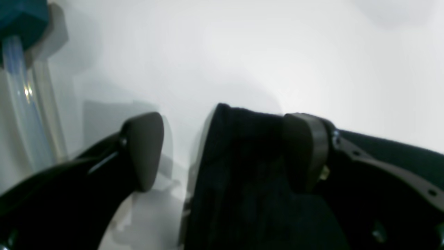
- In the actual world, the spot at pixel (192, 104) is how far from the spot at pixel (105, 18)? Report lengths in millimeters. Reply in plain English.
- The 3D distance between the spot at pixel (192, 104) and the spot at pixel (105, 18) comes to 77 millimetres.
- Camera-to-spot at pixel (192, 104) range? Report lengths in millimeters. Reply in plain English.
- The camera sees the spot at pixel (192, 104) at a depth of 121 millimetres.
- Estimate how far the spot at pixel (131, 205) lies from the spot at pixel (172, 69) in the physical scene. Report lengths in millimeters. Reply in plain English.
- A straight line from the spot at pixel (172, 69) to the spot at pixel (131, 205) would be 94 millimetres long.
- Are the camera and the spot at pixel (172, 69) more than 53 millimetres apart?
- yes
